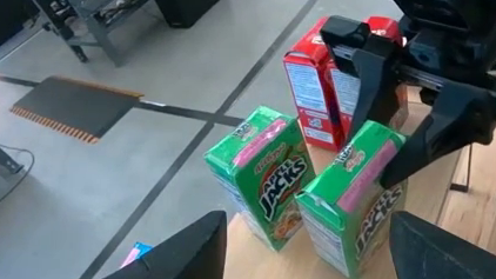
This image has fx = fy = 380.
Question: Teleop check — nudging the hand 30 cm forward, would it still be short of the green cereal box at pixel 259,159? (yes/no)
Answer: no

Question: The gripper tips — how far from the red box at pixel 306,59?
Answer: around 27.1 cm

Question: Relative to where the hand is now, is the green cereal box at pixel 259,159 left or right?
Answer: left

